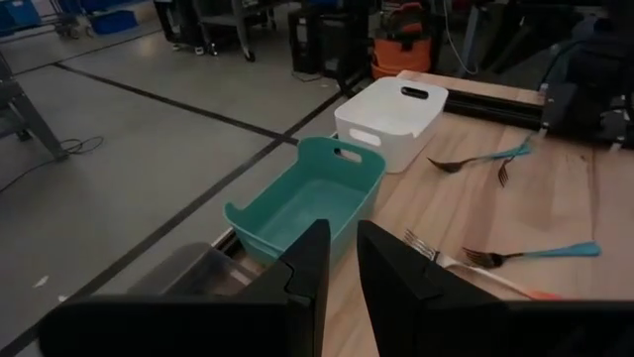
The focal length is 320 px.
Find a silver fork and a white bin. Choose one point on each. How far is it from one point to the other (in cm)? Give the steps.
Silver fork: at (531, 293), depth ≈ 35.4 cm
White bin: at (386, 119), depth ≈ 65.5 cm
Gap across the image ≈ 27.0 cm
Depth gap = 65.5 − 35.4 = 30.1 cm
Distance = √(gap across the image² + depth gap²) = √(27.0² + 30.1²) = 40.4 cm
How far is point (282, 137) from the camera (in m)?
2.27
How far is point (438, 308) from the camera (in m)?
0.05
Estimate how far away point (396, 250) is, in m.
0.08
